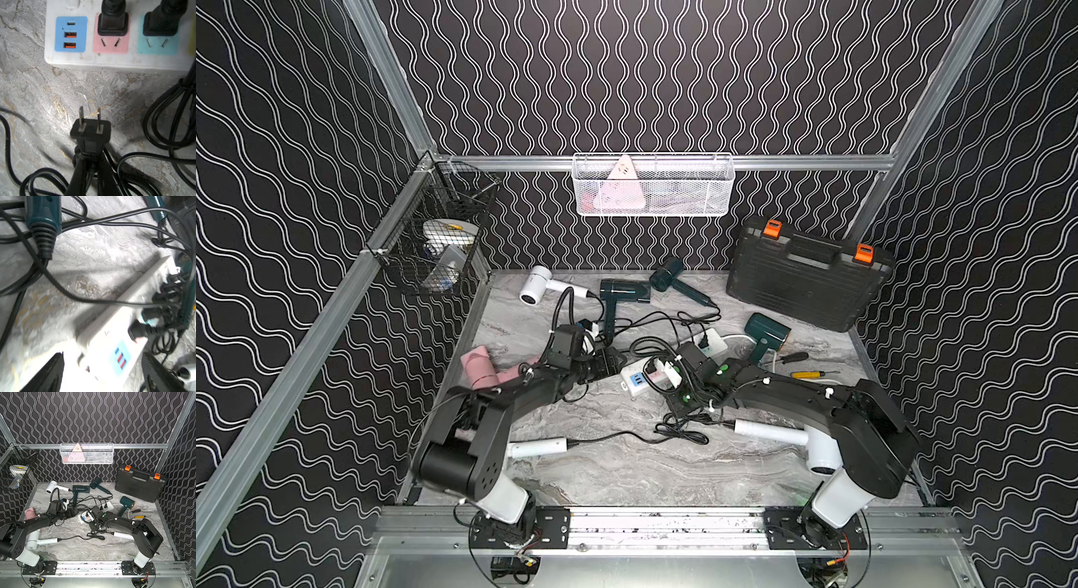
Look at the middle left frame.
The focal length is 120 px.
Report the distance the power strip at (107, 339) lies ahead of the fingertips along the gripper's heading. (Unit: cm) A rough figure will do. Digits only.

4

